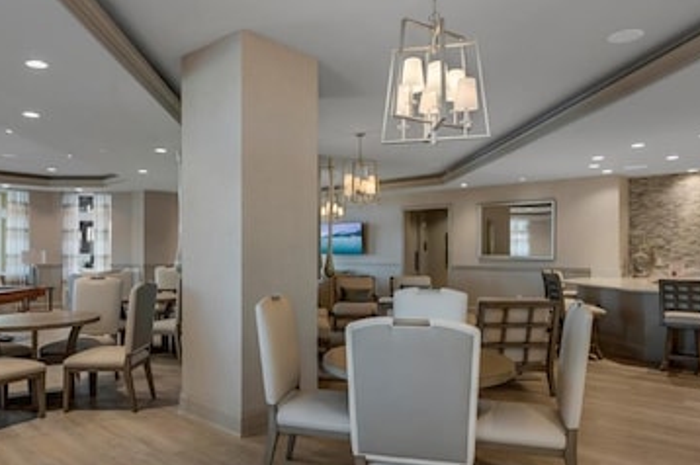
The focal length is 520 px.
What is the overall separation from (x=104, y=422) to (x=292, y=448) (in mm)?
1520

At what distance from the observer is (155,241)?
10.8m

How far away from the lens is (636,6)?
129 inches

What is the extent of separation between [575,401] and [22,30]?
366 centimetres

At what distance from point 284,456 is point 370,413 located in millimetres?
1411

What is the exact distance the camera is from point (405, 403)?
188cm

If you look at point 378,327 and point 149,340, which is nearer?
point 378,327

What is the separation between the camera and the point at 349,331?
1.90 meters

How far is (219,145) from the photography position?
358cm

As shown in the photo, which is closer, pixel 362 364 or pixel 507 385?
pixel 362 364

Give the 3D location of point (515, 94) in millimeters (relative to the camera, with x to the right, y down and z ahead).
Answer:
(1520, -1270, 5042)

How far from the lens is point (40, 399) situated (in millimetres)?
3620

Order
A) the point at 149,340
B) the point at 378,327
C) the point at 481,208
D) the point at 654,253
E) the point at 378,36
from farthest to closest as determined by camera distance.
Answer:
1. the point at 481,208
2. the point at 654,253
3. the point at 149,340
4. the point at 378,36
5. the point at 378,327

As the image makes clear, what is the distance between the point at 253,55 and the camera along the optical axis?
11.5 feet

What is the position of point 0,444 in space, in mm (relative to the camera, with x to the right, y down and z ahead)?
(-2241, 1362, 3132)

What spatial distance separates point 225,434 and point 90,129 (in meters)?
4.03

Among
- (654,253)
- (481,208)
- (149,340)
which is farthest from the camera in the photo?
(481,208)

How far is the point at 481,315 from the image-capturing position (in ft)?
14.8

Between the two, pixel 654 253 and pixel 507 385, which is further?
pixel 654 253

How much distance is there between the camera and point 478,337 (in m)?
1.86

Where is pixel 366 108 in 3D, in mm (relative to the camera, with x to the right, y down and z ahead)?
(145, -1233, 5329)

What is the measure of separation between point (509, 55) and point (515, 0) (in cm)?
91

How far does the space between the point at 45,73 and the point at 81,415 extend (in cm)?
261
